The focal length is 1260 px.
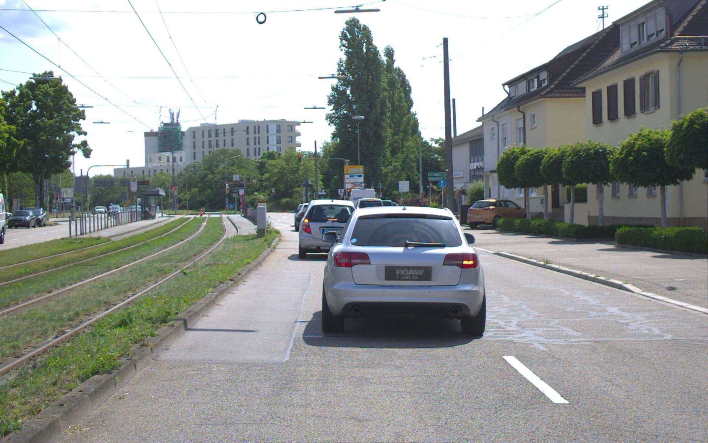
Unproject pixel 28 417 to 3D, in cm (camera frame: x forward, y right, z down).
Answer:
(824, -211, 130)

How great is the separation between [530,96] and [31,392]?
6476 centimetres

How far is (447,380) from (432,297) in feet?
7.94

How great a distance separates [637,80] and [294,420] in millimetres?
43058

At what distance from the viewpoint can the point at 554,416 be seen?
355 inches

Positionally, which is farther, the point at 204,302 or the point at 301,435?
the point at 204,302

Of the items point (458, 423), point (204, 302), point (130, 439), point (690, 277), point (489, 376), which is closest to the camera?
point (130, 439)

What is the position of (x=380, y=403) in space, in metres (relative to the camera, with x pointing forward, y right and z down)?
(9.56, 0.22, 1.40)

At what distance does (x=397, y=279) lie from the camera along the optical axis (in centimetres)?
1315

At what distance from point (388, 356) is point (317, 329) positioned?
8.85 feet

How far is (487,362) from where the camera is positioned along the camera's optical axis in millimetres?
11999

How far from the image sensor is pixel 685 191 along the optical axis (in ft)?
147

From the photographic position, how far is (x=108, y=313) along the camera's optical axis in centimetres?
1717

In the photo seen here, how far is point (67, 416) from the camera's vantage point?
27.0 ft

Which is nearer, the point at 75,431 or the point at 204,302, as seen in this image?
the point at 75,431

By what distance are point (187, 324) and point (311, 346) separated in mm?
1754

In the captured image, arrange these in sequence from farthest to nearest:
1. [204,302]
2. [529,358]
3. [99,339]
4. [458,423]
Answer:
[204,302] > [99,339] > [529,358] > [458,423]

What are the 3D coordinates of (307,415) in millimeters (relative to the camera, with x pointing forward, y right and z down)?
(8987, -316, 1402)

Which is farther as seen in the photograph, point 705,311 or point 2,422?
point 705,311

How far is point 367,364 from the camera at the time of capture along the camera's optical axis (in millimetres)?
11867

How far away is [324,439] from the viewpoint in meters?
8.04

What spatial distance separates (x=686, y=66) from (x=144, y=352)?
3661 centimetres

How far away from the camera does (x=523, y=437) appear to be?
27.1 ft
